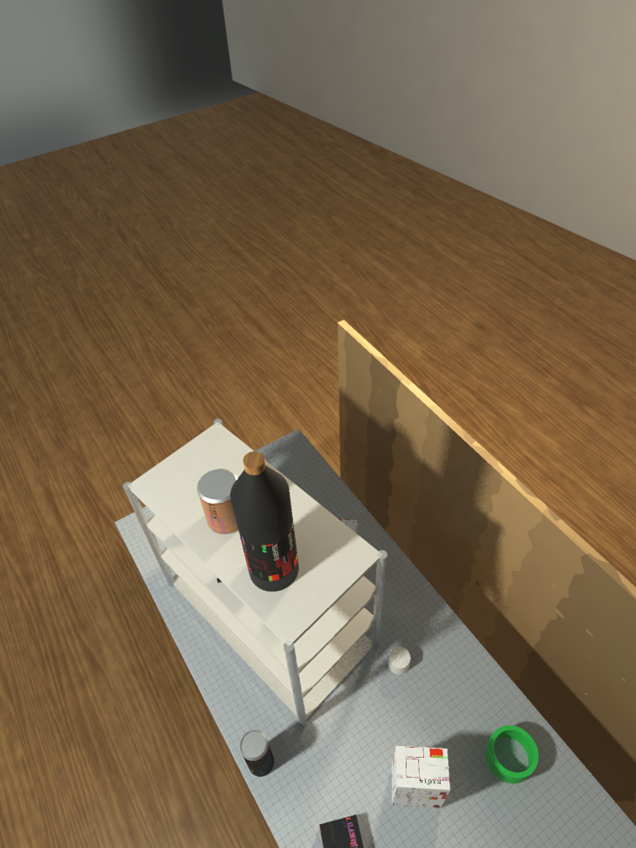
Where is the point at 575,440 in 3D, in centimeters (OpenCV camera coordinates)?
(108.0, 6.8, 261.7)

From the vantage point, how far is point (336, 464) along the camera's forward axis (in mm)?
2578

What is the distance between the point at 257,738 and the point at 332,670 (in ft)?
0.832

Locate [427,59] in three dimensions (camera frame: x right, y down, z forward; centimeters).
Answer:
(66.7, -221.7, 378.8)

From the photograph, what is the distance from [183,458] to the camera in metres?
1.273

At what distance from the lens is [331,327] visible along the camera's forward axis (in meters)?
3.160

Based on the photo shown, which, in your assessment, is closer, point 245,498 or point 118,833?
point 245,498

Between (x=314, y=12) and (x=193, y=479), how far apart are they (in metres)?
4.243

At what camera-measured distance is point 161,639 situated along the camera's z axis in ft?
6.931

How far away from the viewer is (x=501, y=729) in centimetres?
125.0

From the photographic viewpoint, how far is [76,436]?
8.973 feet

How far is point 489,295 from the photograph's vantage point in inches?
129.35

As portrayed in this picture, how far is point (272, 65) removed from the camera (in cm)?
489.6

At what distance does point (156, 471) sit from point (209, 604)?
1.059ft

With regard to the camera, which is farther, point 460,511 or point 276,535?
point 460,511

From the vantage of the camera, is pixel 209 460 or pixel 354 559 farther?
pixel 209 460

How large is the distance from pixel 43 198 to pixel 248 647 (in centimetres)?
386.2
